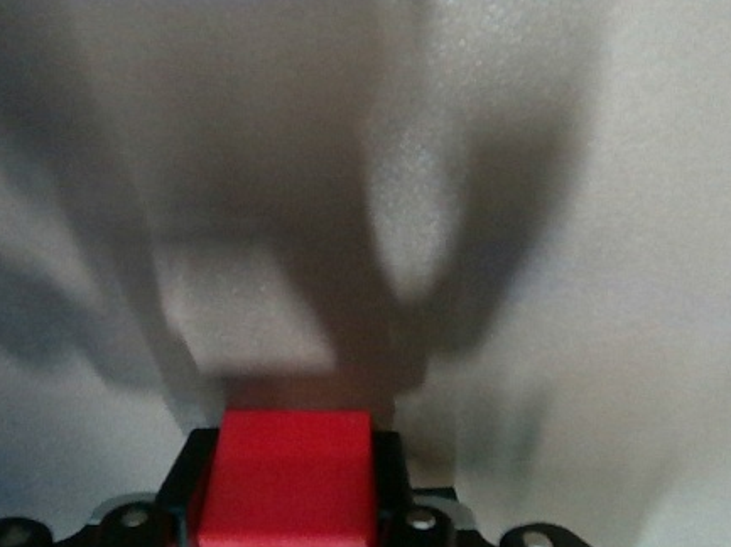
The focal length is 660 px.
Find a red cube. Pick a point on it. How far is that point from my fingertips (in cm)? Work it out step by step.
Where the fingertips would meet: at (294, 496), depth ~ 16.4 cm
Red cube: at (291, 519), depth ~ 12.6 cm
Forward = object depth - fingertip depth = 12.6 - 16.4 = -3.8 cm
Right of the fingertips ~ 0.2 cm
Down from the fingertips ~ -1.0 cm
Distance = sqrt(forward**2 + right**2 + down**2) = sqrt((-3.8)**2 + 0.2**2 + (-1.0)**2) = 3.9 cm
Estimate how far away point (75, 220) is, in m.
0.124
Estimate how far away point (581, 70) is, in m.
0.106
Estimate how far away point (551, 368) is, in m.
0.148
